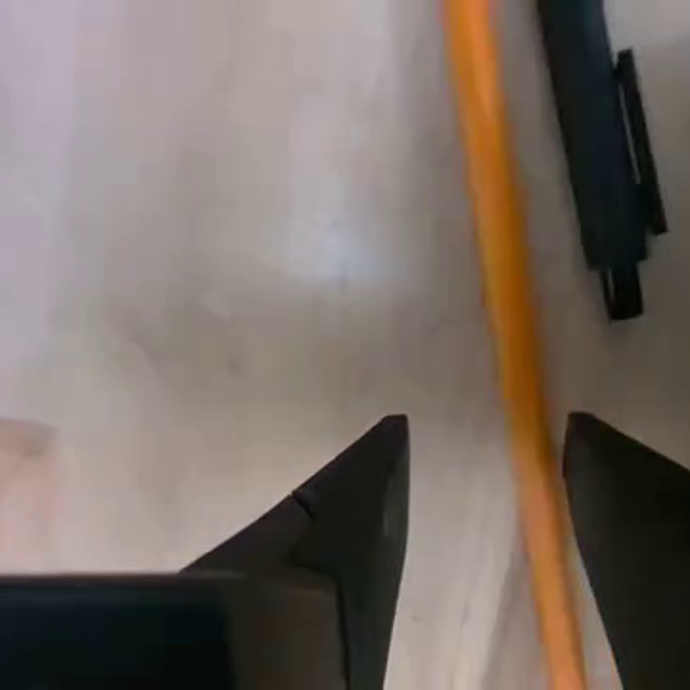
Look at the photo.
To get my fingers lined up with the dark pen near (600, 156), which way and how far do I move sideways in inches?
0.6 inches right.
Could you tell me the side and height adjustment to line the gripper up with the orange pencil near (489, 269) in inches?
0.1 inches left and 1.2 inches up.
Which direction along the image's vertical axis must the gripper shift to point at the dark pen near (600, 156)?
Up.
